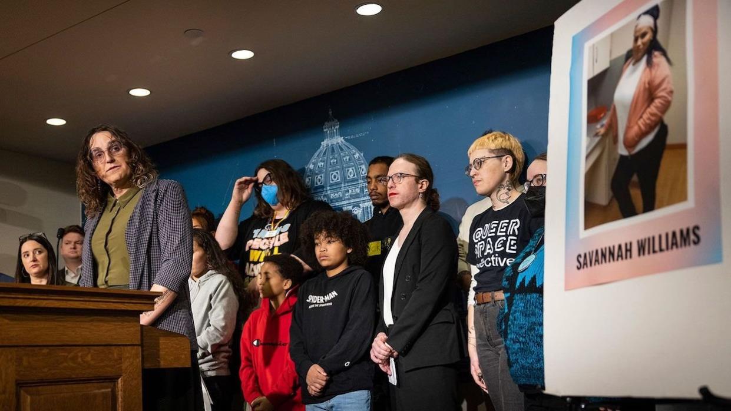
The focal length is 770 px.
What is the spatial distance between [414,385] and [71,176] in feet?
16.6

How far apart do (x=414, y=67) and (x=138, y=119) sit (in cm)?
238

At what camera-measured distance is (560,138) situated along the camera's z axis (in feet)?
5.56

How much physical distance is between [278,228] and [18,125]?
260cm

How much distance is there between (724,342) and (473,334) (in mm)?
2393

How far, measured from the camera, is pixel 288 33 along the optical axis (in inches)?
183

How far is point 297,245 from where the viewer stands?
4.93 m

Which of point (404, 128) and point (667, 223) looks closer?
point (667, 223)

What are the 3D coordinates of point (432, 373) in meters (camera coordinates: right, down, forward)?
(0.31, 0.77, 3.55)

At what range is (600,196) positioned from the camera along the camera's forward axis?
4.96 feet

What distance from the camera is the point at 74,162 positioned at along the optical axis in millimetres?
7348

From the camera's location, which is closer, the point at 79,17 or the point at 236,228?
the point at 79,17

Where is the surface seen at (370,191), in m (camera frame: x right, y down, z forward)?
(0.03, -0.09, 4.86)

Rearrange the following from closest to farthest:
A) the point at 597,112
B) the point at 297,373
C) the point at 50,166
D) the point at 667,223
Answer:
1. the point at 667,223
2. the point at 597,112
3. the point at 297,373
4. the point at 50,166

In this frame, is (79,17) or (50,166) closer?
(79,17)

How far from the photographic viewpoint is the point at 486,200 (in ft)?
15.2

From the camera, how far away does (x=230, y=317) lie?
4777mm

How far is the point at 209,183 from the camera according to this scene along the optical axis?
6.54 metres

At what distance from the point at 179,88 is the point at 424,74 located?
1.77m

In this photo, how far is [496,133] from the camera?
3.85 metres

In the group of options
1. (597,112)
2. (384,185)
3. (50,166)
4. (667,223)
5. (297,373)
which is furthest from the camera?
(50,166)

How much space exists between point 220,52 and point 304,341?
1967 millimetres

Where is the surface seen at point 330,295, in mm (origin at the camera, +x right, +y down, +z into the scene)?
(-185, 478, 4109)
